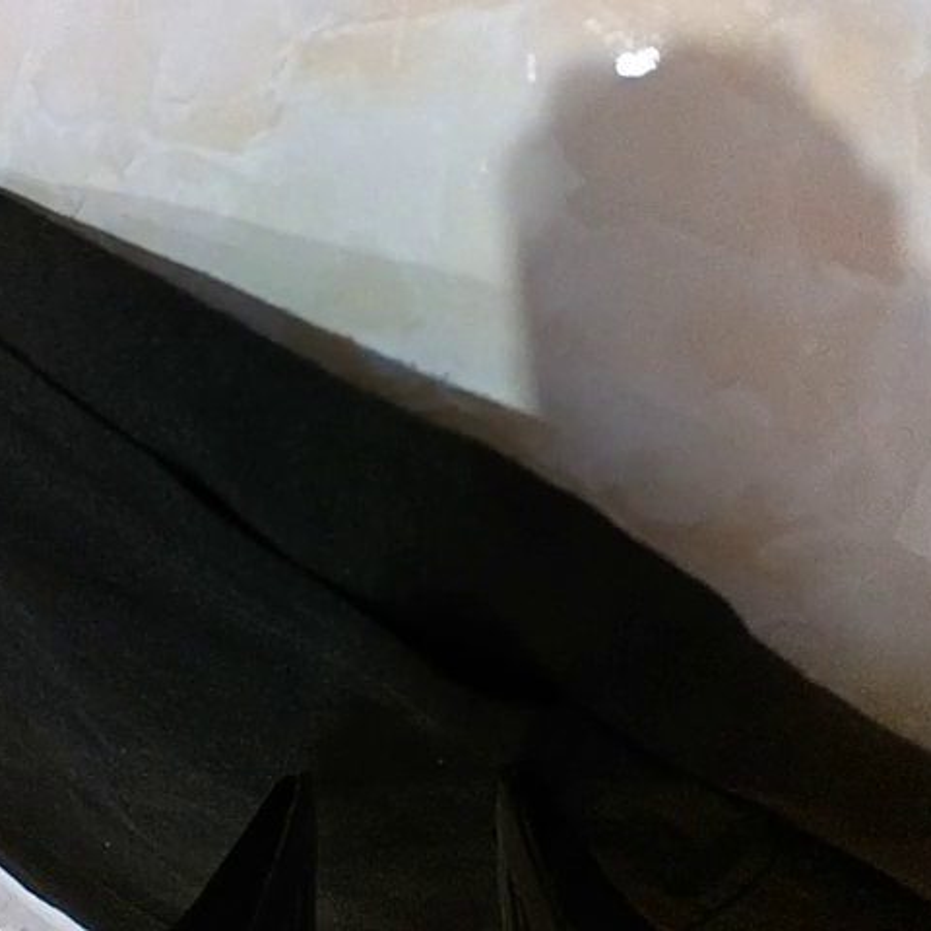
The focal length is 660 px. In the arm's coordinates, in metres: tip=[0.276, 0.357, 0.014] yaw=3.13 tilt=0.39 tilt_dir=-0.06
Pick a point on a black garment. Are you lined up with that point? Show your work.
Black garment: pixel (121, 567)
Where the gripper would land: (406, 804)
Error right in the image ~ -0.047 m
Error up in the image ~ 0.033 m
Image right, in the arm's axes = (cos(yaw), sin(yaw)) = (cos(3.13), sin(3.13)) = (-1.000, 0.012)
Image up, in the arm's axes = (-sin(yaw), cos(yaw)) = (-0.012, -1.000)
Move = error right * image right + error up * image up = -0.047 * (-1.000, 0.012) + 0.033 * (-0.012, -1.000) = (0.047, -0.034) m
Goal = tip + move = (0.276, 0.357) + (0.047, -0.034) = (0.323, 0.323) m
Distance to move = sqrt(0.047**2 + (-0.034)**2) = 0.058 m
Lined up (within 0.02 m)? 0.058 >= 0.02, so no
